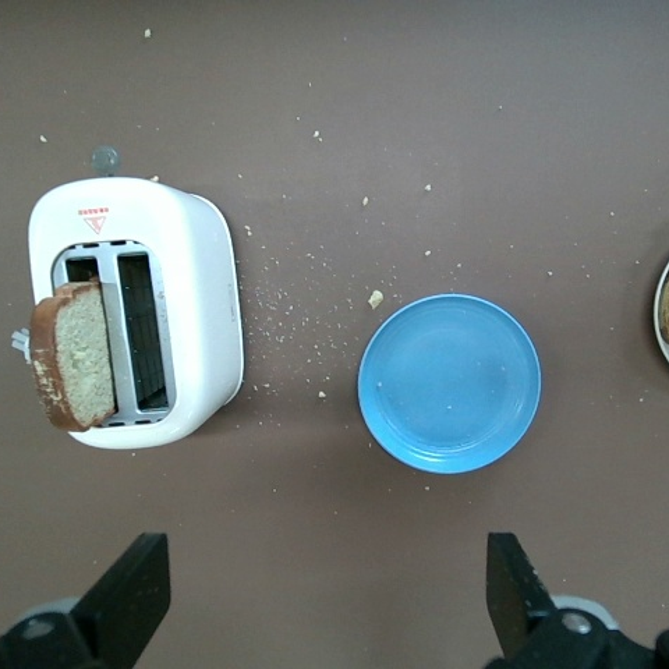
Input: Can I get the width of the blue plate @ (450, 379)? Measure in cm. Answer in JSON.
Output: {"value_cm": 19.8}
Input: Length of the bread @ (70, 335)? Measure in cm. Answer in JSON.
Output: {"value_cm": 10.6}
Input: How far is the blue plate @ (450, 379) from me, looking through this camera? Measure in cm. Answer in JSON.
Output: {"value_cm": 60.1}
